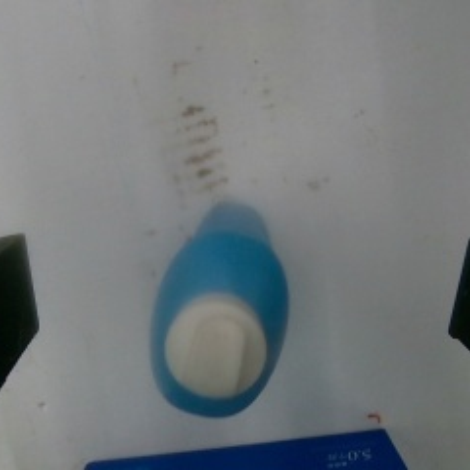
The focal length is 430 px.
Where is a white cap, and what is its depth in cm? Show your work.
Pixel: (216, 341)
Opposite edges: (165, 346), (265, 346)
Span in the image = 265 - 165 = 100 px
Actual span: about 3.2 cm
Depth = focal length * actual span / span in the image = 430 * 3.2 / 100 = 13.8 cm
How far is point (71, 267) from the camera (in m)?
0.335
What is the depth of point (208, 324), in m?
0.134
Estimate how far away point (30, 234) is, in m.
0.334
